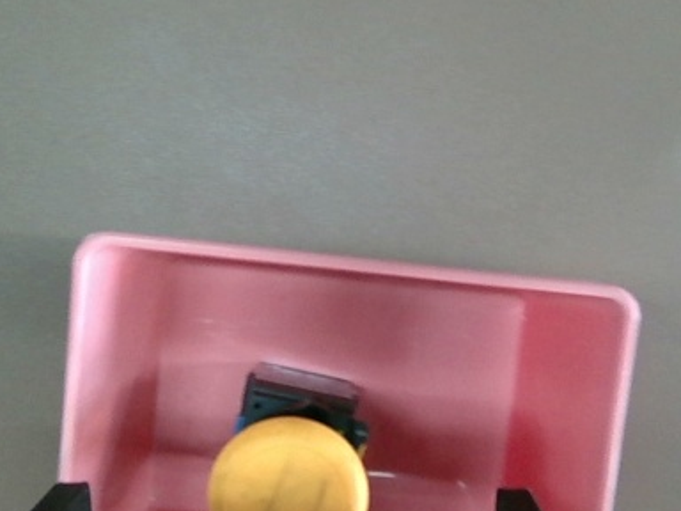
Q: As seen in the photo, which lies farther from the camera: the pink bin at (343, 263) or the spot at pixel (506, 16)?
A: spot at pixel (506, 16)
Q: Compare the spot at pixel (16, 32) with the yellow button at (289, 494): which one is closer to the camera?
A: yellow button at (289, 494)
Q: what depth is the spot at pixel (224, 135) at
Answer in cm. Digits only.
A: 24
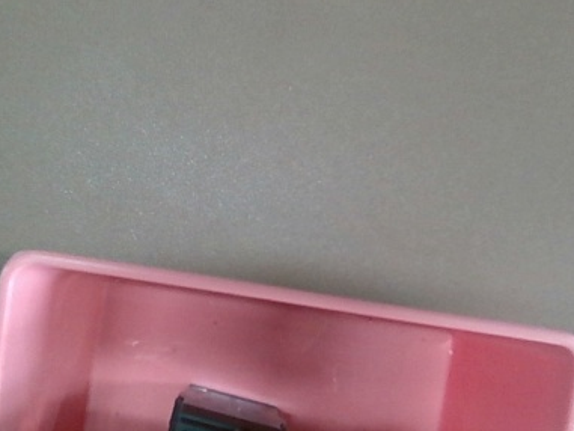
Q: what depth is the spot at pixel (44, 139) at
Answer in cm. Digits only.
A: 20
